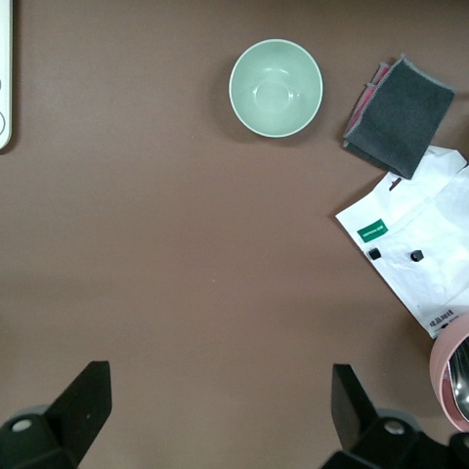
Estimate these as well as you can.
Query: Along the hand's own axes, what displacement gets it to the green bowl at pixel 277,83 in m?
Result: right 0.052, up 0.227, forward 0.384
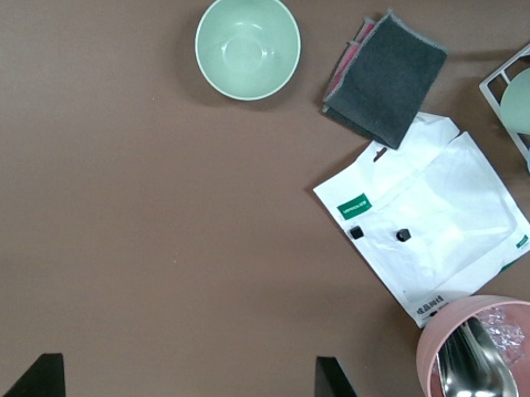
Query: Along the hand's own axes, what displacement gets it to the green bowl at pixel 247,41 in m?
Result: right 0.046, up 0.225, forward 0.386
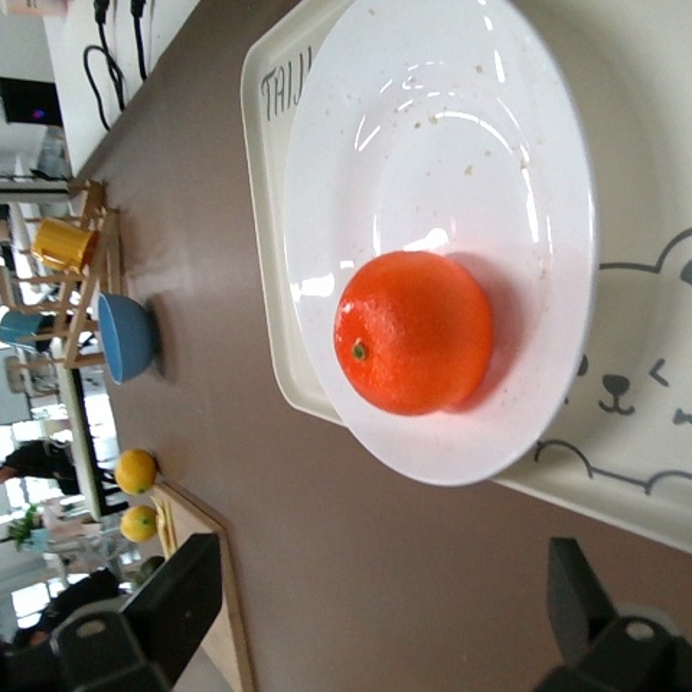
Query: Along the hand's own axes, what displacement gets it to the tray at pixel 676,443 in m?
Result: right 0.103, up 0.020, forward 0.041
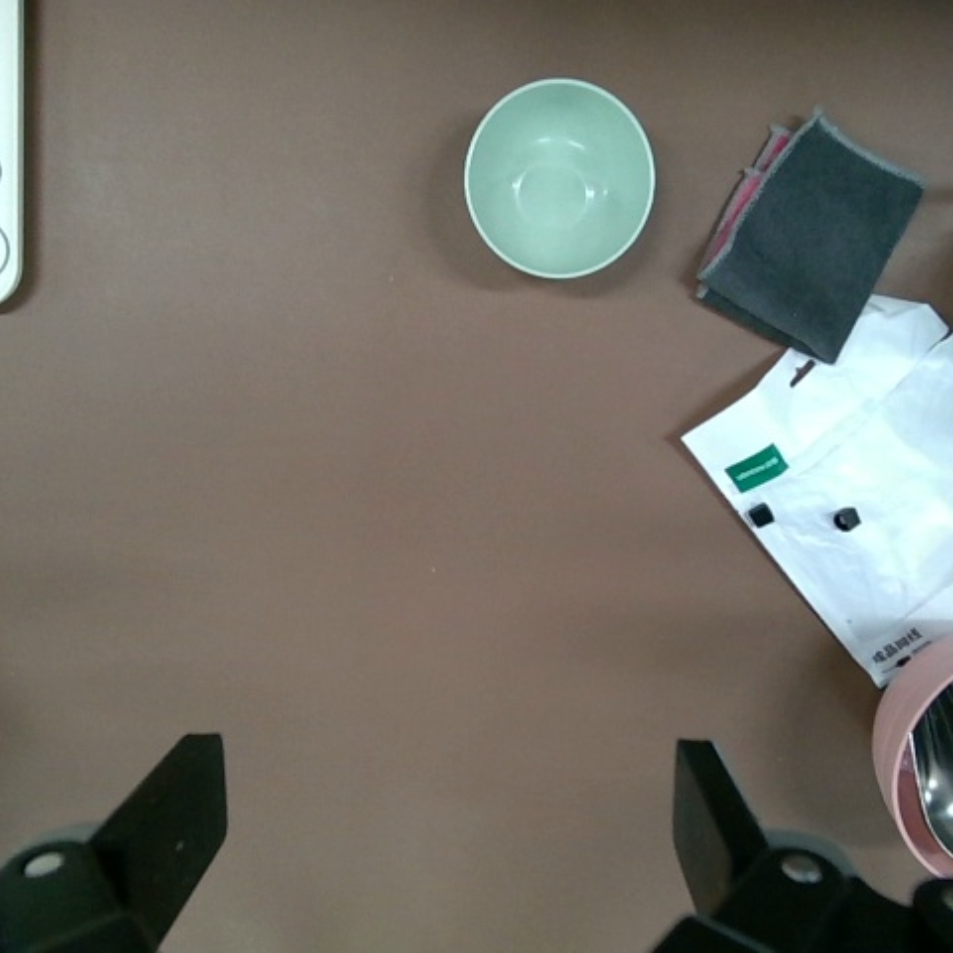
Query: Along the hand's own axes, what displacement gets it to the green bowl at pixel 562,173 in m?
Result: right 0.052, up 0.224, forward 0.384
